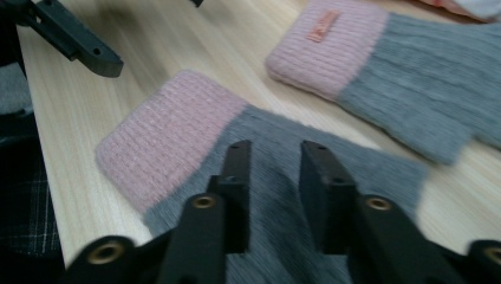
Report x, y, z in centimetres for the glove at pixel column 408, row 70, relative to the camera, with axes x right, y down, z forward.
(8.9, -4.1, 14.3)
